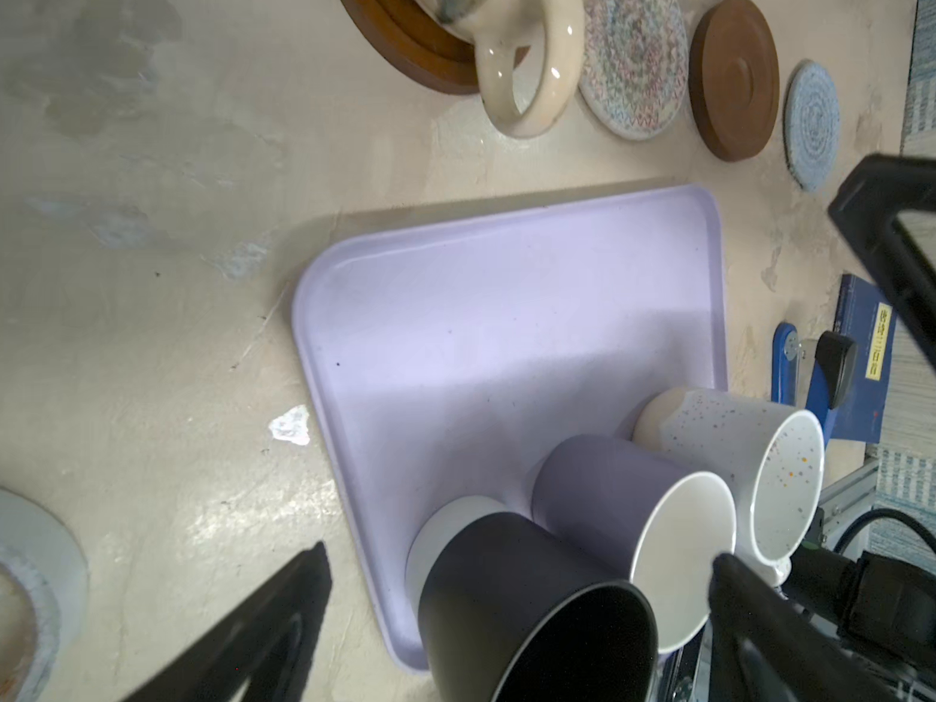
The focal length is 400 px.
[request] Which has fewer pixel columns between it and the image's right edge: the speckled white cup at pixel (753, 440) or the beige mug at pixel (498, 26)?
[reply] the speckled white cup
[request] Rebuilding this photo as paper cutout layers, should the beige mug be placed behind the speckled white cup?
[reply] no
[request] If I tell a helper to swap the speckled white cup with the beige mug, in which direction would they carry the beige mug across the image, left or right?
[reply] right
[request] If someone said the speckled white cup is nearer the camera than the beige mug, would they be right or wrong?
[reply] wrong
[request] If the image is revealed gradually from the bottom up, which of the speckled white cup or the beige mug appears last?
[reply] the beige mug
